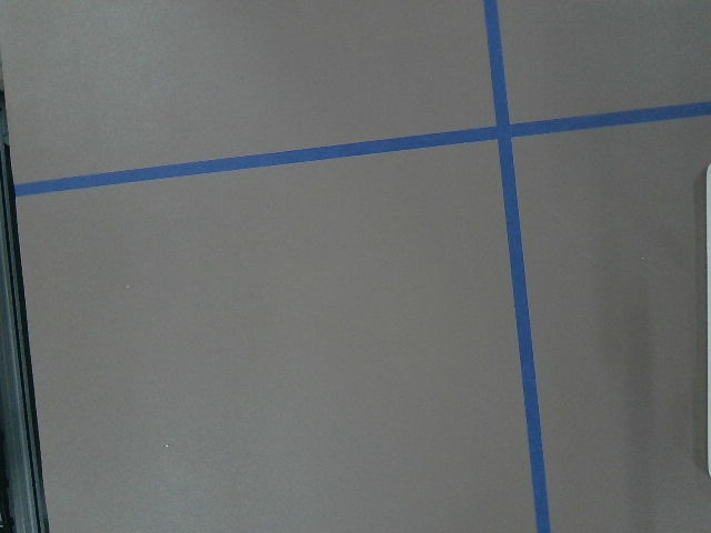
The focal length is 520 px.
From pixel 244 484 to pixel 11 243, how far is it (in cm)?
27.7

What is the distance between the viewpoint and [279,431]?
40.9 cm

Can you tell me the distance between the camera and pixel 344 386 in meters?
0.404

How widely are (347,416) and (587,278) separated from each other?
0.211 m

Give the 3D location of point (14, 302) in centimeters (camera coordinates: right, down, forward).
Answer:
(-28.4, 2.8, 42.9)

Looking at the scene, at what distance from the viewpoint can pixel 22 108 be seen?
1.389 feet

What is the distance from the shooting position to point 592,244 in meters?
0.387

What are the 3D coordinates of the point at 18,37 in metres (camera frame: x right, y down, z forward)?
(-0.279, -0.192, 0.423)

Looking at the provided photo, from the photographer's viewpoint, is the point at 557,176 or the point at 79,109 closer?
the point at 557,176

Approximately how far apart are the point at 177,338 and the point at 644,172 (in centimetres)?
38.1

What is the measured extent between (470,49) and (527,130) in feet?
0.248

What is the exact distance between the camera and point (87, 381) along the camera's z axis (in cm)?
42.1

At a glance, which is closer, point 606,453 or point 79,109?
point 606,453

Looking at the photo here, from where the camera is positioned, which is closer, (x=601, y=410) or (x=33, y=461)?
(x=601, y=410)

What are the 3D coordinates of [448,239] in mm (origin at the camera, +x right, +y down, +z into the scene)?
(71, -23, 396)

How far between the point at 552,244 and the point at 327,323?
0.182 metres

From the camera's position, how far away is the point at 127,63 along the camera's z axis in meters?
0.416

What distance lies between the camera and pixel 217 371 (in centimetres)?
41.2

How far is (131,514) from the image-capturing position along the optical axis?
419mm

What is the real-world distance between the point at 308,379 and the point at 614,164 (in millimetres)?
284

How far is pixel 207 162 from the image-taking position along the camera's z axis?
1.350 feet
